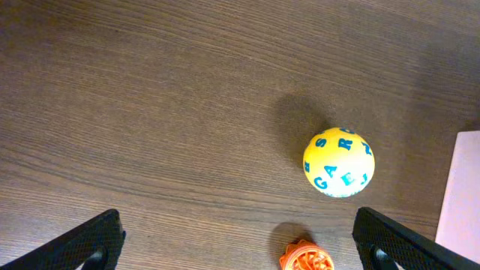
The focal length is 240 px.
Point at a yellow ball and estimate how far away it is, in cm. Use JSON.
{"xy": [339, 158], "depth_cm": 21.1}
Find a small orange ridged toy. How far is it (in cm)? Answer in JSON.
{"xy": [305, 257], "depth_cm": 24.1}
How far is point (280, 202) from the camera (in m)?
0.27
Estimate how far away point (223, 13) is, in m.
0.27
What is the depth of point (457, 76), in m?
0.30
